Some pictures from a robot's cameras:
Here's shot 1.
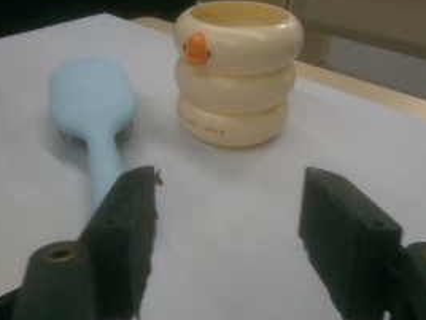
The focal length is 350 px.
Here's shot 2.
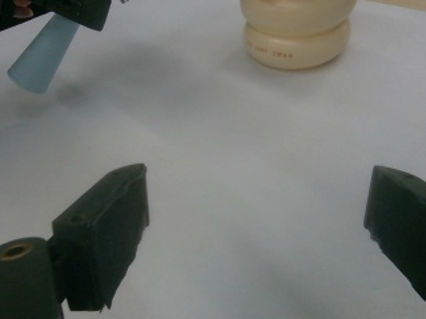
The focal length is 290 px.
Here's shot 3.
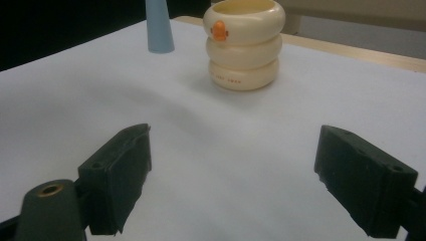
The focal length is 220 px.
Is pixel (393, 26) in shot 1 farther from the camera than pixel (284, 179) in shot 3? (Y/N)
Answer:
Y
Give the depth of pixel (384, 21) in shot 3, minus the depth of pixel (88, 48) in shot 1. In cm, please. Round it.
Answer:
81 cm
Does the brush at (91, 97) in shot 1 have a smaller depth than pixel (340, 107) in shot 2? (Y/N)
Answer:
N
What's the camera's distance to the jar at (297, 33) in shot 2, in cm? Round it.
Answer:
24 cm
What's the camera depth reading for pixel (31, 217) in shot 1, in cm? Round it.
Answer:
23 cm
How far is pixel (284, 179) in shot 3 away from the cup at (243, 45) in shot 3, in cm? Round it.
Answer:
16 cm
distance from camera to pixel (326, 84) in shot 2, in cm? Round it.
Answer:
25 cm
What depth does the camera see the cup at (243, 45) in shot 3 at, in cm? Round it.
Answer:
27 cm
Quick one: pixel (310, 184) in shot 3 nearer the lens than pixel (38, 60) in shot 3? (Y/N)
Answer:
Y
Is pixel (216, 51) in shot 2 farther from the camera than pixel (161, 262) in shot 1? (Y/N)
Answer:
Y
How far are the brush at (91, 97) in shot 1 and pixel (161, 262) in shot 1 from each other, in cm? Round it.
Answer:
15 cm
